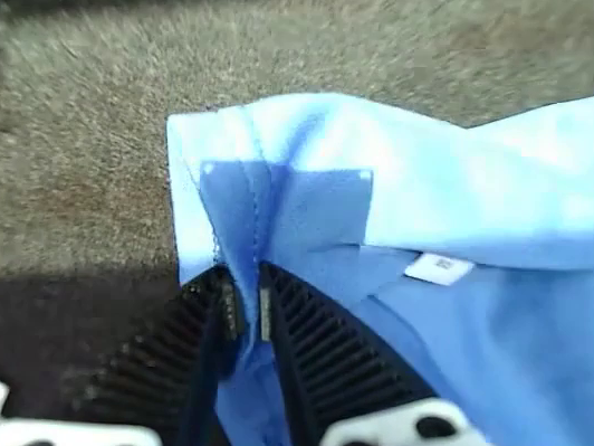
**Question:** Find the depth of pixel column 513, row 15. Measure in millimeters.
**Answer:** 134

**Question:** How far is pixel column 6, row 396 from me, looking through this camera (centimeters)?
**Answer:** 16.5

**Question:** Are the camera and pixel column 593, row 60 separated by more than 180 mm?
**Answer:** no

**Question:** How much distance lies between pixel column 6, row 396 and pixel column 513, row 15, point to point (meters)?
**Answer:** 0.189

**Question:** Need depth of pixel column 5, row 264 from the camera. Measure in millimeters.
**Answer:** 151

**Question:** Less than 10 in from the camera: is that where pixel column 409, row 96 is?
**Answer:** yes

